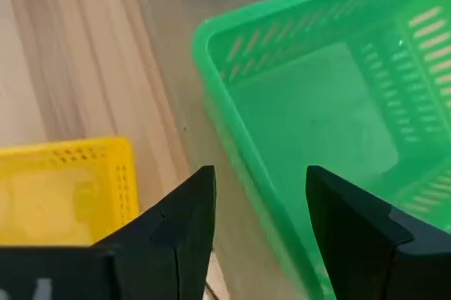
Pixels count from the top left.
jaw alignment to the yellow basket at column 47, row 194 - 6.1in left, then 3.3in down
sideways alignment to the green basket at column 380, row 74 - 4.8in right
gripper approach distance the yellow basket at column 47, row 194 - 4.6in
